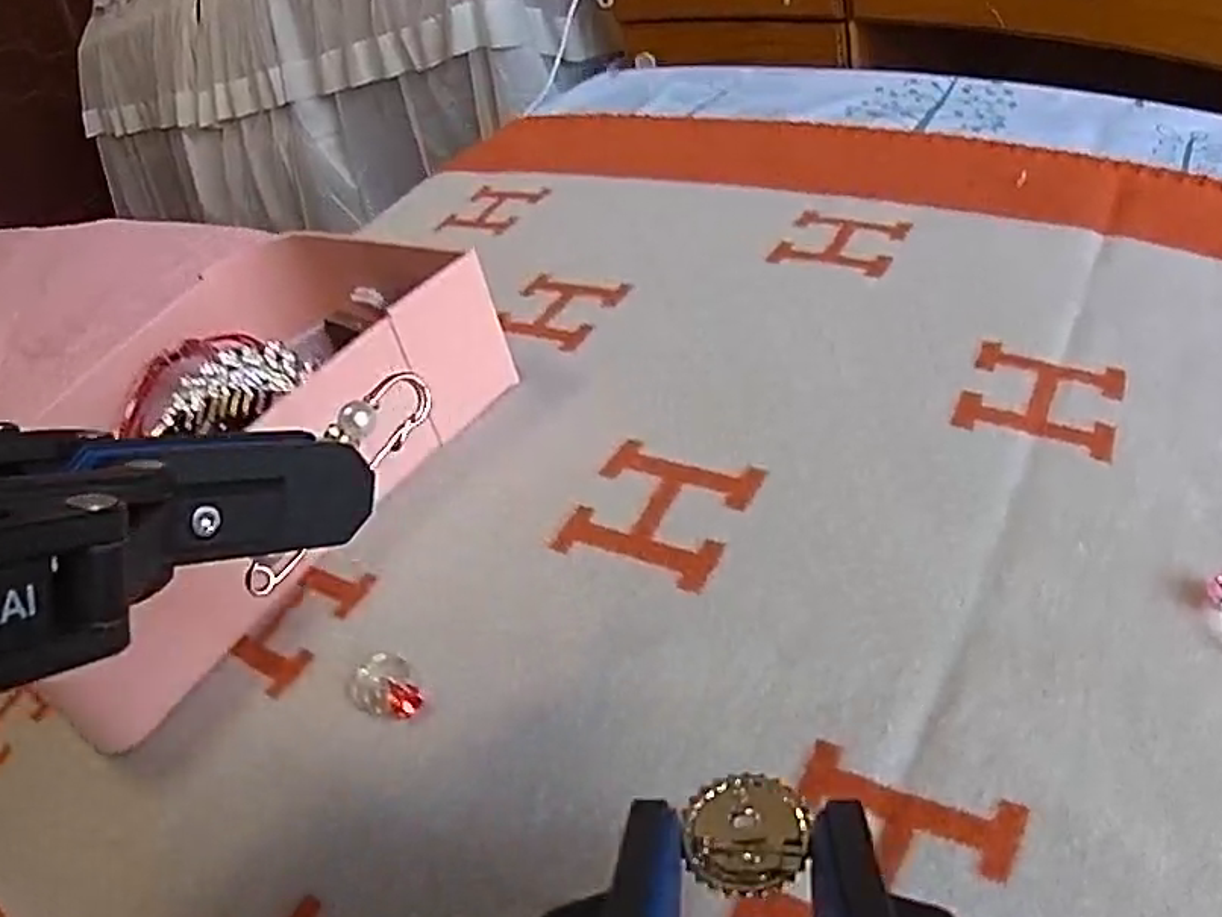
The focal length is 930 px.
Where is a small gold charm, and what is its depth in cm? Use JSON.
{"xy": [743, 829], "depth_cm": 12.5}
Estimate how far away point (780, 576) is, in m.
0.218
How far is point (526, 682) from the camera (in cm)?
20.7
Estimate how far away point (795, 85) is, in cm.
46.8
